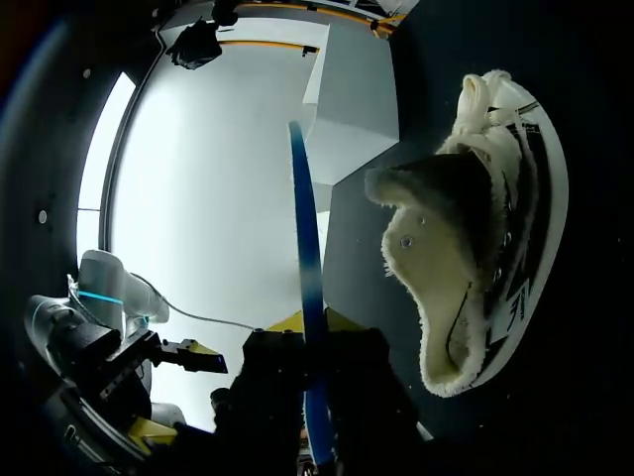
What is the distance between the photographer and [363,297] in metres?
0.38

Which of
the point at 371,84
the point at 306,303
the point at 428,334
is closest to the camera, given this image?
the point at 306,303

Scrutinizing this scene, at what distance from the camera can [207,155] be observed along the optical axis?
133.5 cm

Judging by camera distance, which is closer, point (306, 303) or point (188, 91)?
point (306, 303)

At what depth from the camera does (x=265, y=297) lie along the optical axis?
151.1 cm

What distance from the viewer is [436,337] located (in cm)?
13.7

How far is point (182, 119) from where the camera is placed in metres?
1.26

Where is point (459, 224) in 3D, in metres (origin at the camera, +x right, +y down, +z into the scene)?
(0.051, -0.004, 0.063)

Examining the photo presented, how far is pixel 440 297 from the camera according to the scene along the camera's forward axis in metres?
0.13

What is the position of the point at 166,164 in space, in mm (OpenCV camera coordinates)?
(-1204, -573, 1271)

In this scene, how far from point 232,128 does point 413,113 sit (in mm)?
1496

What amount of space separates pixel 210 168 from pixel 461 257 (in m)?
1.63

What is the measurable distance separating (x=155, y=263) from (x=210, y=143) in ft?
3.46

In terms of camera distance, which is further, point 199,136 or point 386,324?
point 199,136

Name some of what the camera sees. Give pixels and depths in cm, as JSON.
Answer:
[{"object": "shoe", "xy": [466, 268], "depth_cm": 6.5}]

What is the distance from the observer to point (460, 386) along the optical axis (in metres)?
0.10

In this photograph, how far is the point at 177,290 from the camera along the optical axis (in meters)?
1.34

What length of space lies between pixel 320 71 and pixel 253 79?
1.35 meters
